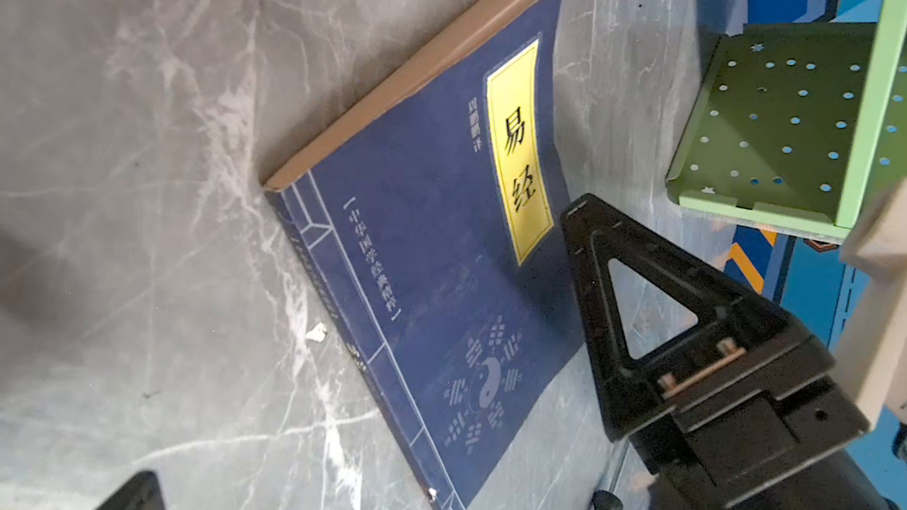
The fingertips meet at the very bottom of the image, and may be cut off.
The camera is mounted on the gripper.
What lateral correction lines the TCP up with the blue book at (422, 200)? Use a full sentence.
The side-to-side move that centers the gripper on the blue book at (422, 200) is 0.6 cm to the right.
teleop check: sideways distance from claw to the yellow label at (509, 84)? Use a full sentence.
The off-center distance of the yellow label at (509, 84) from the gripper centerline is 4.0 cm to the right.
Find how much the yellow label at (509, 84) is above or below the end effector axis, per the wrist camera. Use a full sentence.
The TCP, moving up or down in the tool frame to center on the yellow label at (509, 84), needs to go 3.7 cm up.
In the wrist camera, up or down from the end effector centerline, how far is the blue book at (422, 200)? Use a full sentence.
The up/down move of the end effector in its own frame that lines it up with the blue book at (422, 200) is 0.9 cm up.
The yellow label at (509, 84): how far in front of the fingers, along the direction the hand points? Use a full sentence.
Depth-wise, along the approach, the yellow label at (509, 84) lies in front of the fingers by 13.4 cm.
